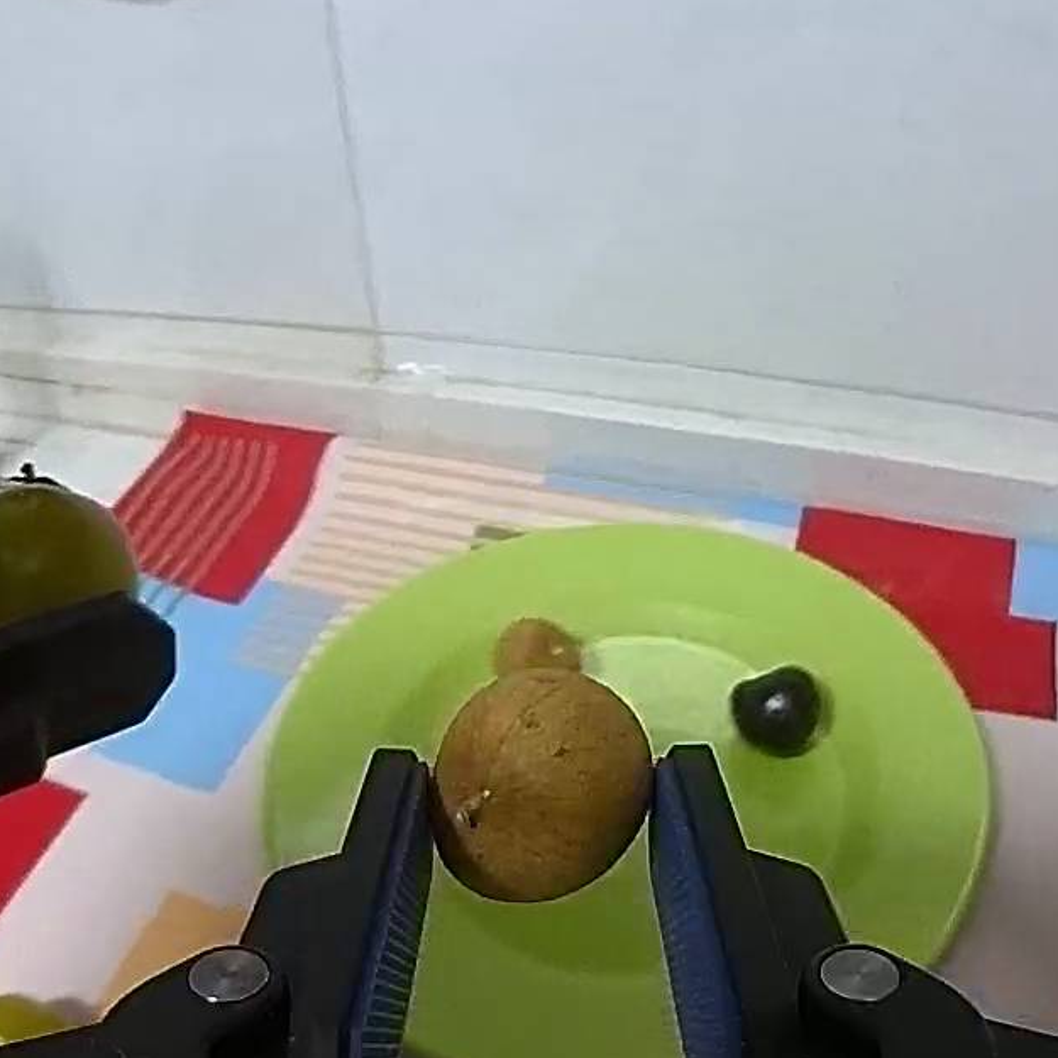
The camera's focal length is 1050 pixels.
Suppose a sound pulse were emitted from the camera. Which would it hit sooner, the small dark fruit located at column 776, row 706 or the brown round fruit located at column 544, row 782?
the brown round fruit
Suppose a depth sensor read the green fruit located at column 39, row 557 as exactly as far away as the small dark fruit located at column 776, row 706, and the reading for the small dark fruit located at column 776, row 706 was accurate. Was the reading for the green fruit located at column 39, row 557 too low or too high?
too high
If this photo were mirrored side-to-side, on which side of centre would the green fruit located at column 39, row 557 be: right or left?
right
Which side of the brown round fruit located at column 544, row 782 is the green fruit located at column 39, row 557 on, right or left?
left
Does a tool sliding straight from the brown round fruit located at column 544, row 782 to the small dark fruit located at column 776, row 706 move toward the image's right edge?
yes
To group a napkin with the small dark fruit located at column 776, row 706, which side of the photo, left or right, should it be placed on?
right
